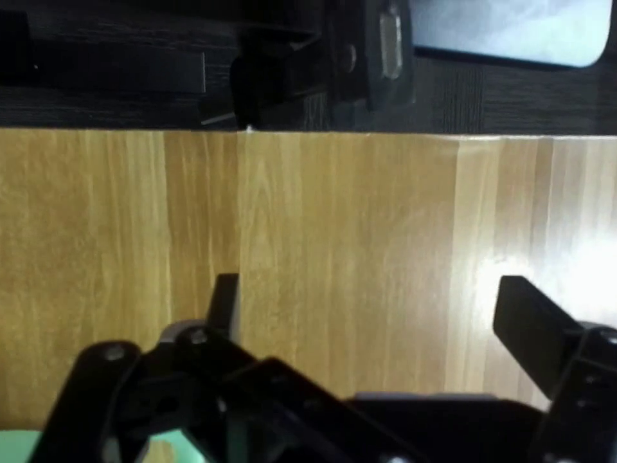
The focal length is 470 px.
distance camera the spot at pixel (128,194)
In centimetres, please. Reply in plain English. Measured from the camera, the spot at pixel (128,194) is 16.3 cm away.
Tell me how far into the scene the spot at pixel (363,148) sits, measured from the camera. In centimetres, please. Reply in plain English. From the lens, the spot at pixel (363,148) is about 20.3 cm away.
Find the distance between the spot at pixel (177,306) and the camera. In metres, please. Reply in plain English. Looking through the camera, the spot at pixel (177,306) is about 0.177 m away.
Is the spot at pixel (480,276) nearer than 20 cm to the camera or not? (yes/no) No
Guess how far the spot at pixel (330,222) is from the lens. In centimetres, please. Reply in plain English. Relative to the camera, the spot at pixel (330,222) sits at a depth of 20.1 cm.
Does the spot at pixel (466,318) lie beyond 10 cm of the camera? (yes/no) Yes
